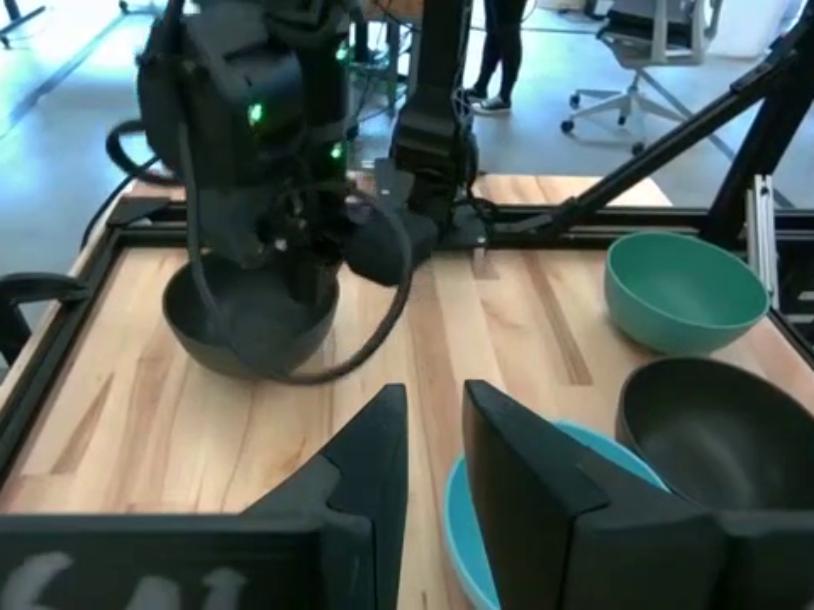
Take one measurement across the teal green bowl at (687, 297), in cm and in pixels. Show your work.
Real size ≈ 14.8 cm
Edge pixels: (605, 285), (768, 306)
Size in pixels = √((768 − 605)² + (306 − 285)²) = 164 px
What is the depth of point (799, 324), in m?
0.77
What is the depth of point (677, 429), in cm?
45.1
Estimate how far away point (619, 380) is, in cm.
52.3
